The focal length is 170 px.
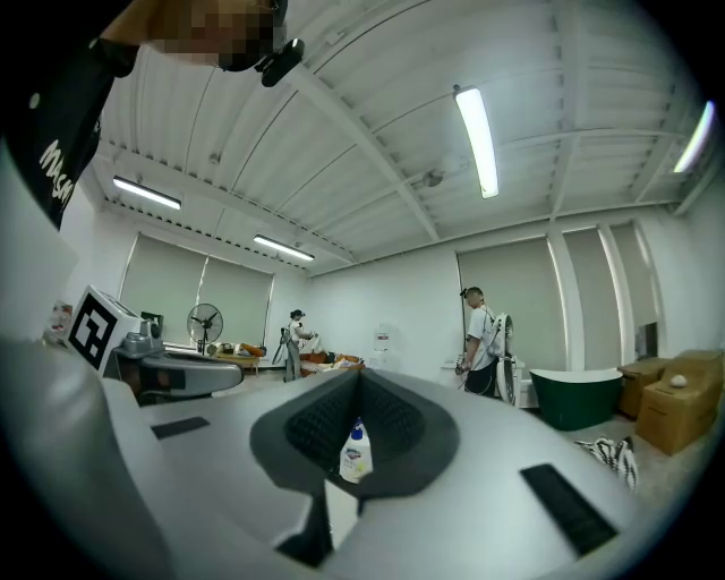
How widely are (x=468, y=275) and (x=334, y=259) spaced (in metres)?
3.05

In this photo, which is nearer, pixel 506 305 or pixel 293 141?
pixel 293 141

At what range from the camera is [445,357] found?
2.42m

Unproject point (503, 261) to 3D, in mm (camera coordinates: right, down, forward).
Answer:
(2208, -410, 2228)

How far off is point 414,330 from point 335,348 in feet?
6.32

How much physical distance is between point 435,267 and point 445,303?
25.47 inches

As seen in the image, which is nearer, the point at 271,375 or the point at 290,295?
the point at 271,375

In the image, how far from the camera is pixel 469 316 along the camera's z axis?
238.4 centimetres

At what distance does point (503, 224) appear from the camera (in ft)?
6.68

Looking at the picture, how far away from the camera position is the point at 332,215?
2531mm

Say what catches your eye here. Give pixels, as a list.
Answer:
- white bottle (354,450)

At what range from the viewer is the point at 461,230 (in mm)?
2451

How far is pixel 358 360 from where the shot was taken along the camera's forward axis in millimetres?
3259

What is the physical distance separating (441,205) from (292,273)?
13.469 feet

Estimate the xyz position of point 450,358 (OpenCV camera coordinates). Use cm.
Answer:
(135.6, 111.3, 237.8)

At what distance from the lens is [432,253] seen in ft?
9.67

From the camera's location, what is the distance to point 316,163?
1597 mm

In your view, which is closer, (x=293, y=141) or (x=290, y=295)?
(x=293, y=141)
